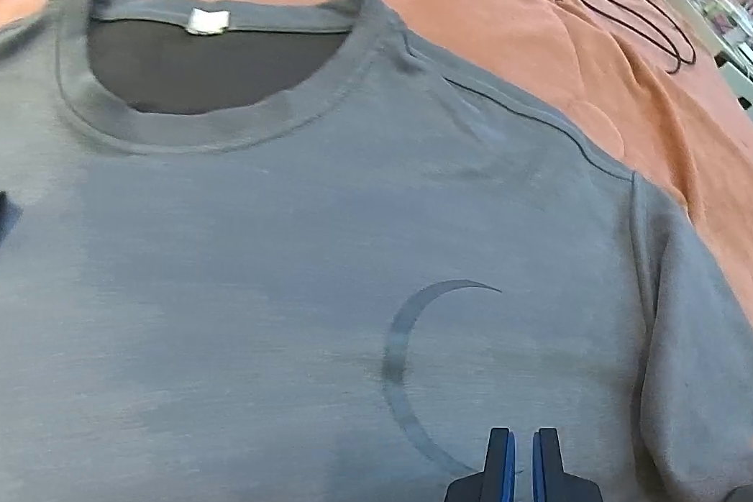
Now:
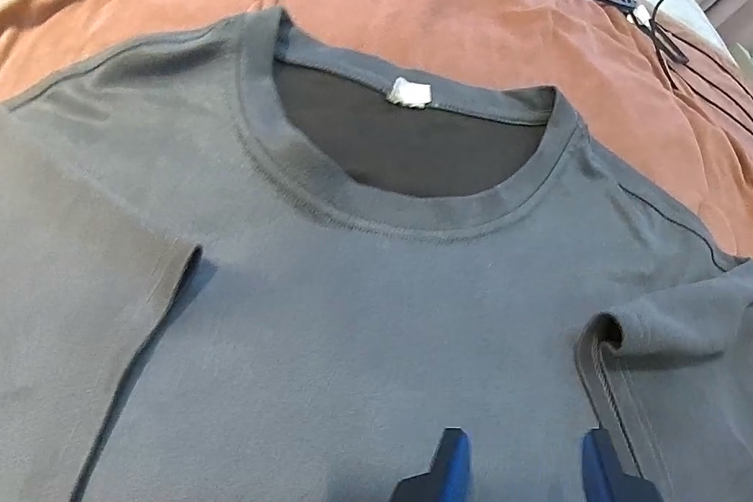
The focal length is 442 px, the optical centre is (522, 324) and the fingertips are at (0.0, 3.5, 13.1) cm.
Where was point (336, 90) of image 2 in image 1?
[142, 34]
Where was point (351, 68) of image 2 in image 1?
[159, 12]
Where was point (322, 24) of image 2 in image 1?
out of view
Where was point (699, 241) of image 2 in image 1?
[562, 136]
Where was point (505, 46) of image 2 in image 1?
out of view
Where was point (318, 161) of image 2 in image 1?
[103, 98]
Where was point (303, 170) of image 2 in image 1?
[91, 109]
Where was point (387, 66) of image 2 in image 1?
[194, 3]
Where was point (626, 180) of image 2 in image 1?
[457, 73]
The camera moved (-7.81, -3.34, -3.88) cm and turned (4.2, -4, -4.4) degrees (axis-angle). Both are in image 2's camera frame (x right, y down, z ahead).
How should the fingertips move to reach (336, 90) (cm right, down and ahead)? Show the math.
In image 1: (142, 34)
Lens distortion: too large to triangulate
Estimated depth: about 17.8 cm
Right of the camera: about -8.9 cm
Down from the camera: about -11.3 cm
Offset = (right, down, depth) - fingertips = (-8.9, -11.3, 17.8) - (0.0, 3.5, 13.1) = (-8.9, -14.8, 4.7) cm
Between the fingers? no
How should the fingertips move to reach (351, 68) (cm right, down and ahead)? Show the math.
In image 1: (159, 12)
Lens distortion: too large to triangulate
Estimated depth: about 18.3 cm
Right of the camera: about -8.6 cm
Down from the camera: about -12.9 cm
Offset = (right, down, depth) - fingertips = (-8.6, -12.9, 18.3) - (0.0, 3.5, 13.1) = (-8.6, -16.4, 5.2) cm
Between the fingers? no
